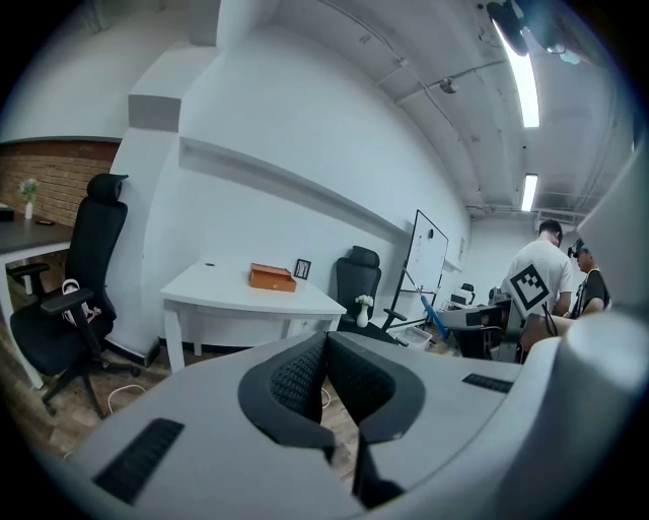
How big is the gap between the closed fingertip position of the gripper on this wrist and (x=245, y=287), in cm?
74.9

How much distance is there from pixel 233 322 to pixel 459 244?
4.95 m

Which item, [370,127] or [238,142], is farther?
[370,127]

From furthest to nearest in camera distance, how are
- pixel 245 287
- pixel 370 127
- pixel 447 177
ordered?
pixel 447 177 > pixel 370 127 > pixel 245 287

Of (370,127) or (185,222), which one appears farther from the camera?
(370,127)

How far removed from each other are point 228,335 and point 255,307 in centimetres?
88.8

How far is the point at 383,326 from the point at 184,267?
1.82m

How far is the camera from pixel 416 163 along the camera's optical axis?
1.77 meters

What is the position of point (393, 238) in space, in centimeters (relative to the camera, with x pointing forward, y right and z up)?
(193.1, 90.2, 28.0)

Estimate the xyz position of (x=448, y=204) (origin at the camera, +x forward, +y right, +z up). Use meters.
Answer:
(2.568, 2.526, 1.126)

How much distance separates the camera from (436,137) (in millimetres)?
1787

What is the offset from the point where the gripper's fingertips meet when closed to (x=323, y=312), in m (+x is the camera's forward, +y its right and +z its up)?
(0.643, -0.019, -0.217)

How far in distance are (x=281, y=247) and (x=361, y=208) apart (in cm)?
84.7

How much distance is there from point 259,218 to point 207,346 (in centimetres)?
117.1

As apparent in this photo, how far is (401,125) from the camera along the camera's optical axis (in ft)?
5.01

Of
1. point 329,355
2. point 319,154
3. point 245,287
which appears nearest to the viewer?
point 329,355

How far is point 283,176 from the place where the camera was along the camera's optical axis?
1091 mm

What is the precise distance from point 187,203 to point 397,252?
90.78 inches

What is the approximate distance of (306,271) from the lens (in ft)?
4.24

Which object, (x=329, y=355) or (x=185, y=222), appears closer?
(x=329, y=355)

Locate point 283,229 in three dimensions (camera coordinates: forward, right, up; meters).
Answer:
(1.197, -0.345, 0.244)

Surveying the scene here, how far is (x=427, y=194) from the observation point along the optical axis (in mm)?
2012

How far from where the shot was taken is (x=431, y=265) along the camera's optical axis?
2.04 m

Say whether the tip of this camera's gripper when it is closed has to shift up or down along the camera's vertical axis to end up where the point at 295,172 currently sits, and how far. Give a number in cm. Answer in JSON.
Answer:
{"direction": "up", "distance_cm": 68.2}

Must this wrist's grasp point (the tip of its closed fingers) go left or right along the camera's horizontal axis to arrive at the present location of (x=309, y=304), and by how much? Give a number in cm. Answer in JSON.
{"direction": "left", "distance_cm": 9.2}

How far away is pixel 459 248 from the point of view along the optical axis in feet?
11.06

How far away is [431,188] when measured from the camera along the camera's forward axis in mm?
2070
